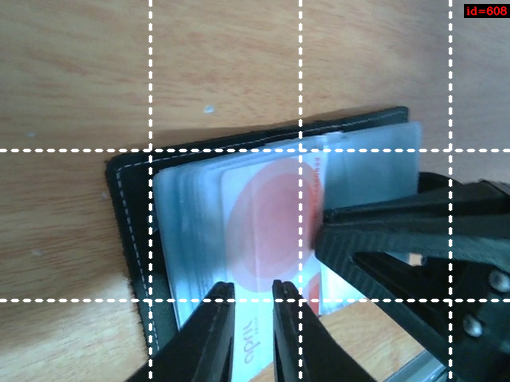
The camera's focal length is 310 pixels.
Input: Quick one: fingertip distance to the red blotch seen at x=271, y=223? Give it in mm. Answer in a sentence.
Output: The separation between the fingertips and the red blotch seen at x=271, y=223 measures 31 millimeters.
